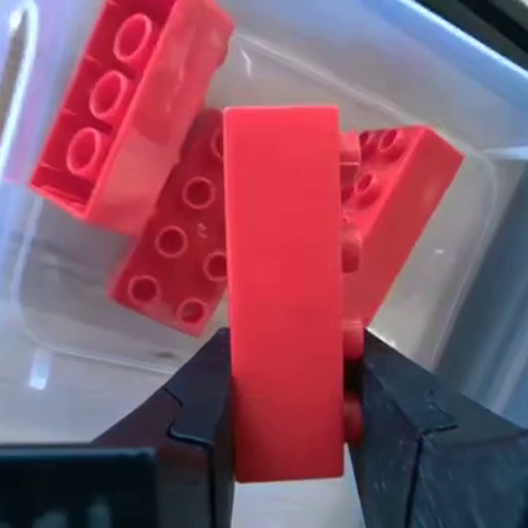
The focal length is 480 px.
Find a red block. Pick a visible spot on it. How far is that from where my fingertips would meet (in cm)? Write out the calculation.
Where the fingertips would meet: at (288, 345), depth ≈ 10.9 cm
Red block: at (156, 46), depth ≈ 11.6 cm
Ahead = object depth - fingertip depth = 11.6 - 10.9 = 0.7 cm
Right of the fingertips ≈ -3.1 cm
Down from the fingertips ≈ -7.2 cm
Distance = √(ahead² + right² + down²) = √(0.7² + (-3.1)² + (-7.2)²) = 7.9 cm
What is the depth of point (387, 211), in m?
0.14
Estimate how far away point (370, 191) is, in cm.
14.7
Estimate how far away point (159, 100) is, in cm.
12.0
